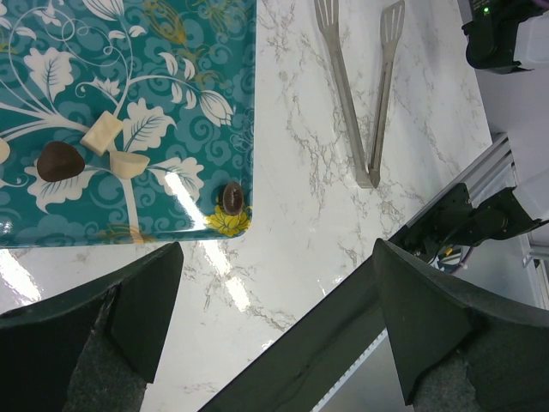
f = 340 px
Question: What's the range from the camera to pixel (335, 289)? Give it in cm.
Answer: 46.4 cm

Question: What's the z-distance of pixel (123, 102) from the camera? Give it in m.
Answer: 0.311 m

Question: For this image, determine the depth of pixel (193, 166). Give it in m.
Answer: 0.348 m

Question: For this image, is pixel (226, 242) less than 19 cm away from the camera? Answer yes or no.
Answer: no

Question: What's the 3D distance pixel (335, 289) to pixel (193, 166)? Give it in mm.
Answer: 256 mm

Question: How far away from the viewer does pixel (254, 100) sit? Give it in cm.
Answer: 37.0 cm

